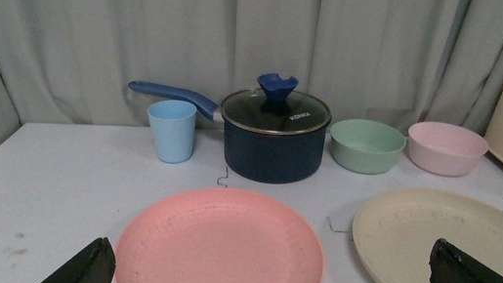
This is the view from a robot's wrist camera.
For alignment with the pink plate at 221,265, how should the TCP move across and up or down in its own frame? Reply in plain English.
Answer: That's 1.6 centimetres to the left and 25.6 centimetres down.
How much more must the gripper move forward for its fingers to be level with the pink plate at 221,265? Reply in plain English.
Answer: I'd say 24.6 centimetres.
